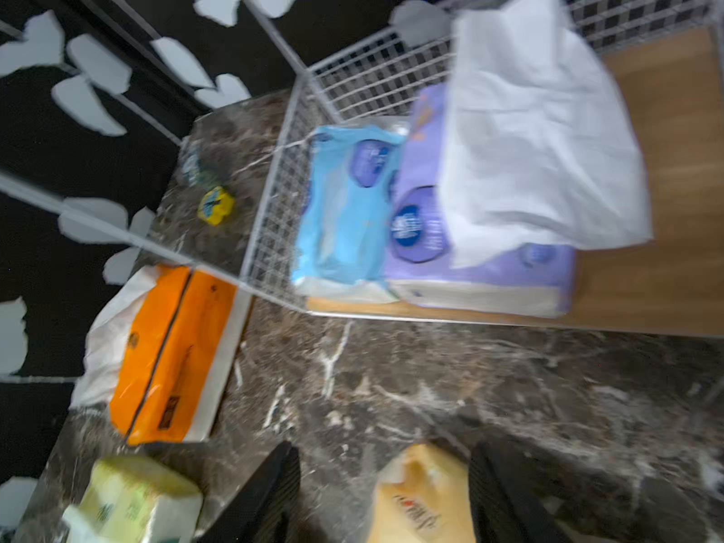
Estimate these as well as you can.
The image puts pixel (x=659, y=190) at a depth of 6.7 inches.
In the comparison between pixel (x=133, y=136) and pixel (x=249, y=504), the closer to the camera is pixel (x=249, y=504).
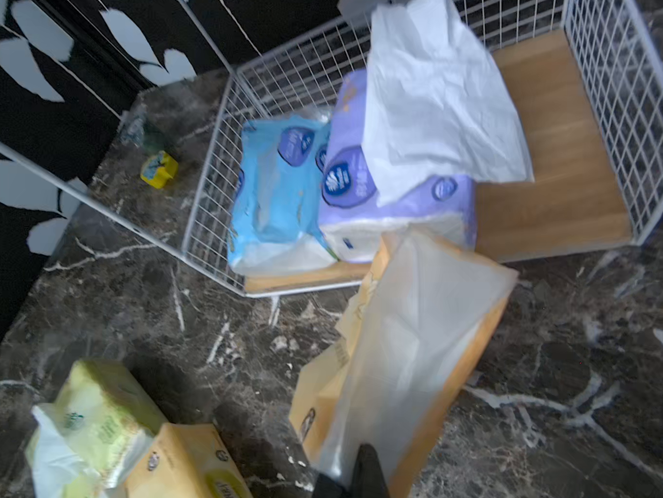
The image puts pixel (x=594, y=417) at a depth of 6.6 inches.
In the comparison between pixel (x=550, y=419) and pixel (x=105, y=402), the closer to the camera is pixel (x=550, y=419).
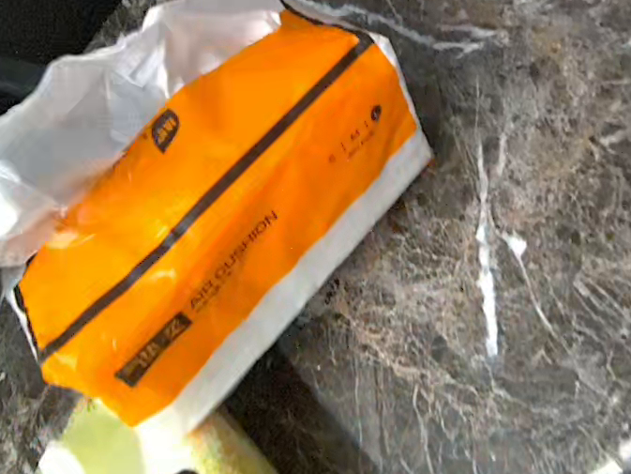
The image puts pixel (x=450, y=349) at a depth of 10.1 inches.
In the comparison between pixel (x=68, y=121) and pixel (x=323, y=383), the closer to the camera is pixel (x=68, y=121).
